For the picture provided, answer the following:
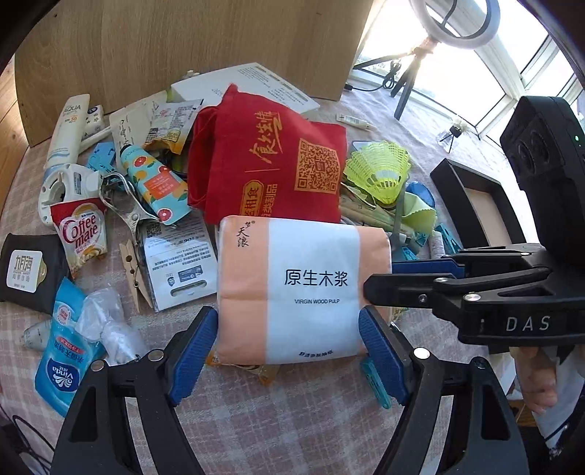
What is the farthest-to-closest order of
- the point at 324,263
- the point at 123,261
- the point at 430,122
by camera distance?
the point at 430,122
the point at 123,261
the point at 324,263

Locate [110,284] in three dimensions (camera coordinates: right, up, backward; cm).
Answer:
(-14.2, -2.9, -13.6)

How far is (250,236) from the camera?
4.69 inches

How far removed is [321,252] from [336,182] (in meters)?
0.057

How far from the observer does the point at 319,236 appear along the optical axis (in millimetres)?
127

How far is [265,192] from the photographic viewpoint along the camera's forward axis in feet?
0.452

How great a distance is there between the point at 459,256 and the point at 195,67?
0.355 m

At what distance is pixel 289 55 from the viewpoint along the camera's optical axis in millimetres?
236

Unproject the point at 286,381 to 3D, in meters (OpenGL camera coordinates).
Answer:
(-0.002, -0.100, -0.147)

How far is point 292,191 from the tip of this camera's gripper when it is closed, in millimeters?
71

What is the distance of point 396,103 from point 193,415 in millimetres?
661

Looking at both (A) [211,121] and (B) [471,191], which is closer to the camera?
(A) [211,121]

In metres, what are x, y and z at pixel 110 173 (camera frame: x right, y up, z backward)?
(-0.147, 0.061, -0.134)

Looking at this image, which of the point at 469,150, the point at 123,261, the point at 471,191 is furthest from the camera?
the point at 469,150

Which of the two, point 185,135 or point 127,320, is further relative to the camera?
point 185,135

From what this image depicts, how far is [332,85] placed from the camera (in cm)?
29.9

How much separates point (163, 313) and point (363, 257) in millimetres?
143

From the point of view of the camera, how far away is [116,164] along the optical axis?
169 millimetres

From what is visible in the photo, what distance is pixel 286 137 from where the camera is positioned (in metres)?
0.132

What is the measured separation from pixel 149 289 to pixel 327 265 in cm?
12.7

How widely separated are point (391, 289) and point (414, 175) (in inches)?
10.74

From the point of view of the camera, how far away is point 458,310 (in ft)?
0.216

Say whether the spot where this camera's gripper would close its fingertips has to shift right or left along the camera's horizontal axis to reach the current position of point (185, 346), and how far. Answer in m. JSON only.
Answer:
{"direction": "left", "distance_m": 0.040}

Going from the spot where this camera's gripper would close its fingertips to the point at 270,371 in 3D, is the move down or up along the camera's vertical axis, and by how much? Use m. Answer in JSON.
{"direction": "down", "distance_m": 0.056}

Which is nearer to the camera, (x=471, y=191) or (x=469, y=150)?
(x=471, y=191)

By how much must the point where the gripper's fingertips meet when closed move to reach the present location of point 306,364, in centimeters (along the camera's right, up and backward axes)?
(1.4, -5.5, -2.6)

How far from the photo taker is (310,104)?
0.206m
